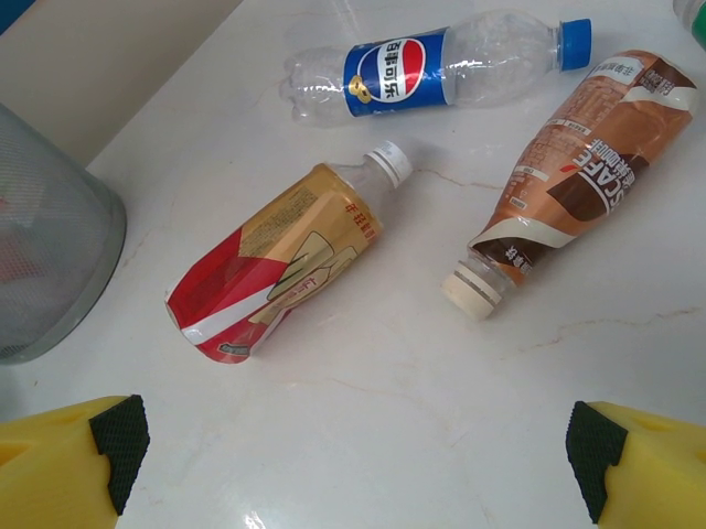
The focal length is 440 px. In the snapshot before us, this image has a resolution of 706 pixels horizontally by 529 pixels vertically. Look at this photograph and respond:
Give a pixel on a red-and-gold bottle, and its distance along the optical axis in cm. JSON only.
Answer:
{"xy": [281, 259], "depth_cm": 26.3}

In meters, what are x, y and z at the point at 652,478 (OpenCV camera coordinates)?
(0.049, 0.035, 0.070)

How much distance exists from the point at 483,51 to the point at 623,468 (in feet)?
0.959

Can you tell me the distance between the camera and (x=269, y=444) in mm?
277

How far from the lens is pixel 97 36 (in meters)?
0.549

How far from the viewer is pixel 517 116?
315 millimetres

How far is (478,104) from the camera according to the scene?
32.4 cm

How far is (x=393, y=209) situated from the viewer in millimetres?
321

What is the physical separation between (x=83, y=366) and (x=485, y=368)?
0.342 meters

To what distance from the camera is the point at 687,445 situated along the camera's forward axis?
0.071 m

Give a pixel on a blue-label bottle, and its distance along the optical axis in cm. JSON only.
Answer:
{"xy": [430, 68], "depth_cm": 30.3}

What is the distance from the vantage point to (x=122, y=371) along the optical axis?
1.172 ft

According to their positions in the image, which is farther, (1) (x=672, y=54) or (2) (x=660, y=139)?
(1) (x=672, y=54)

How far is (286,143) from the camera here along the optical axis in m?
0.404

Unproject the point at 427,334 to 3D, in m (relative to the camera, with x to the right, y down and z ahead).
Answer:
(0.048, 0.043, 0.269)

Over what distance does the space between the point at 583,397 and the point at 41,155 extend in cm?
45.8

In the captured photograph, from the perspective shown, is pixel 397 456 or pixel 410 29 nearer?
pixel 397 456

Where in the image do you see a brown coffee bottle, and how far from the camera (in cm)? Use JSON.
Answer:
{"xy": [563, 182], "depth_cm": 22.3}
